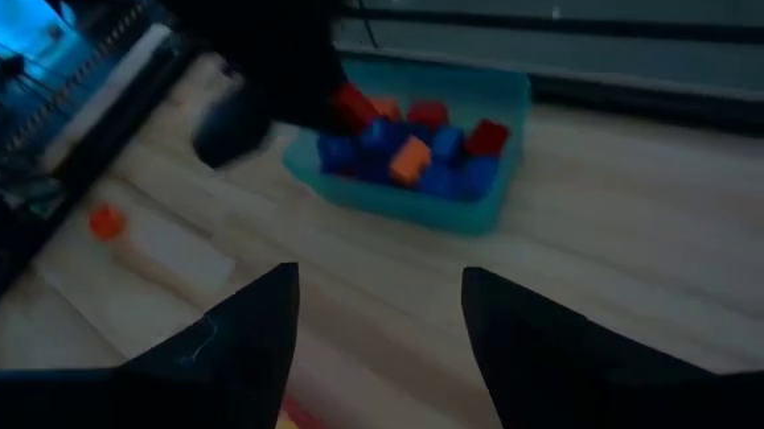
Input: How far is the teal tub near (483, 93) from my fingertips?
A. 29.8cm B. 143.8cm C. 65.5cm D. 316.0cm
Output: A
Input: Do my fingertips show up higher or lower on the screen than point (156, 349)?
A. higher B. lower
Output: A
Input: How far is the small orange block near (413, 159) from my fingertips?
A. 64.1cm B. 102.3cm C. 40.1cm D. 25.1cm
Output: D
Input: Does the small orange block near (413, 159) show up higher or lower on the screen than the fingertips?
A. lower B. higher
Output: B
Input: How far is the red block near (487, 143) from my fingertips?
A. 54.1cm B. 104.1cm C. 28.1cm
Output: C
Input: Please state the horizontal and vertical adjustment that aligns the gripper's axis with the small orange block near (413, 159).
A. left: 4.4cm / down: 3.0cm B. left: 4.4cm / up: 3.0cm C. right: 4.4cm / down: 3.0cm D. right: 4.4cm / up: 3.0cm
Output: C
